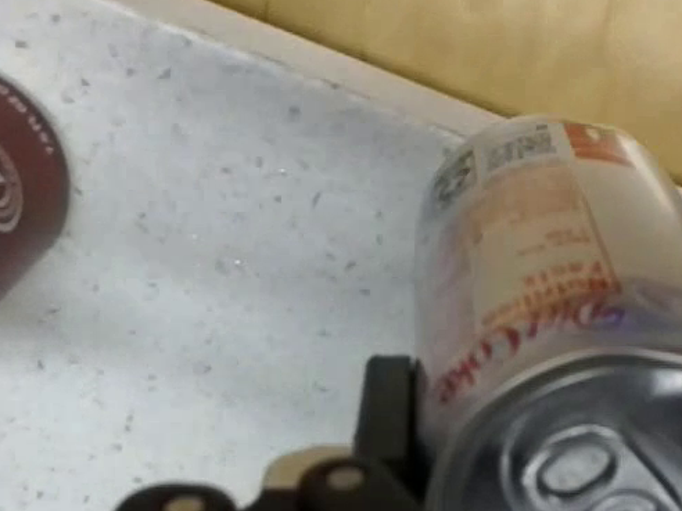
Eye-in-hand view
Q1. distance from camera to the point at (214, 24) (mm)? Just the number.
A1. 247

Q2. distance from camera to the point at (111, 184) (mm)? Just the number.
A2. 261

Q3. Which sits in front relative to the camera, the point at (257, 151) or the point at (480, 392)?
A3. point at (480, 392)

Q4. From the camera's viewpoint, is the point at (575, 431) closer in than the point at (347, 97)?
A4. yes

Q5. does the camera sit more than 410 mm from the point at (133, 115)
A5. no

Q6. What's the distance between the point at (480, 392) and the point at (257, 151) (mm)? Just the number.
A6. 132

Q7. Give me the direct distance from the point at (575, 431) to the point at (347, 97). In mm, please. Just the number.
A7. 130

